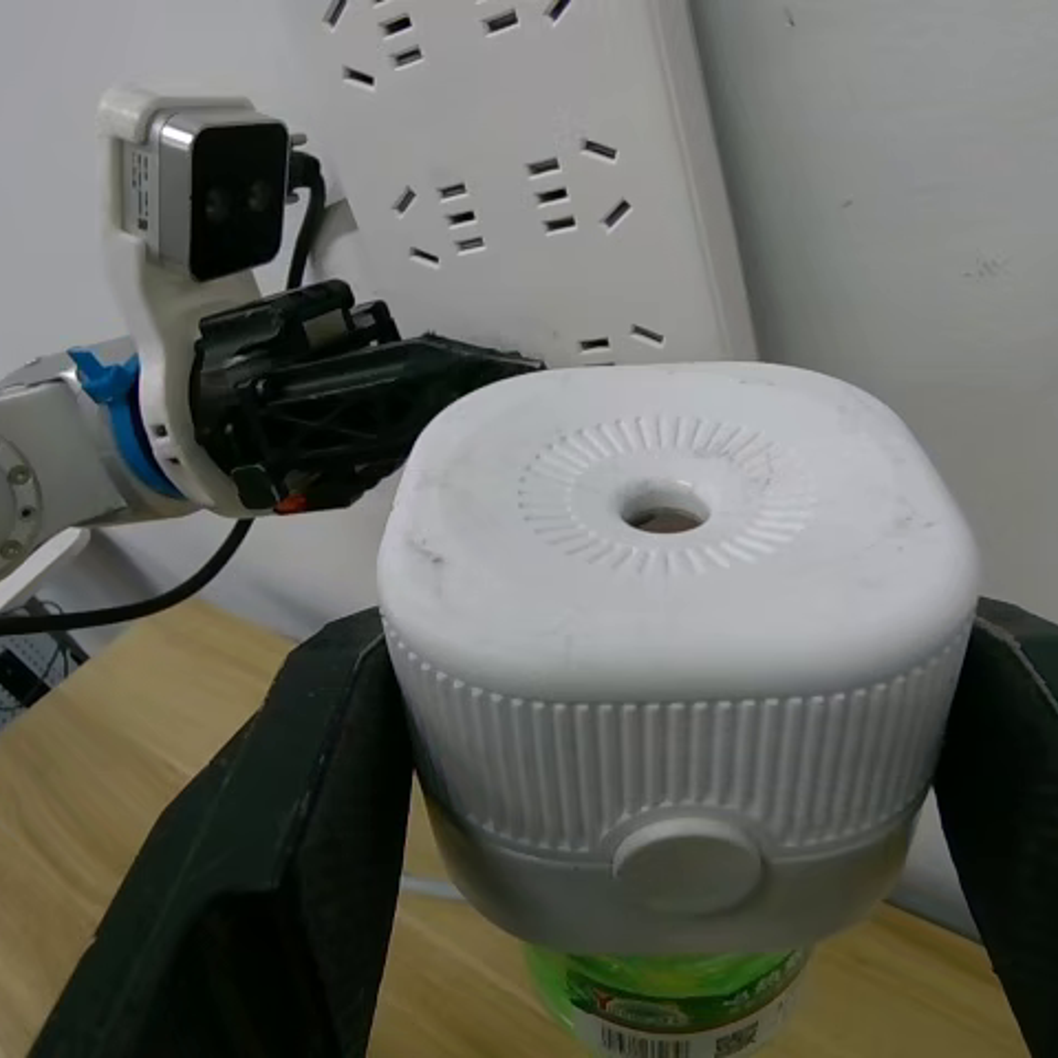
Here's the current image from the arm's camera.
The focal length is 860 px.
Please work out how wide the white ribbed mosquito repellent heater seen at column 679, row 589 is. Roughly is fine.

5 centimeters

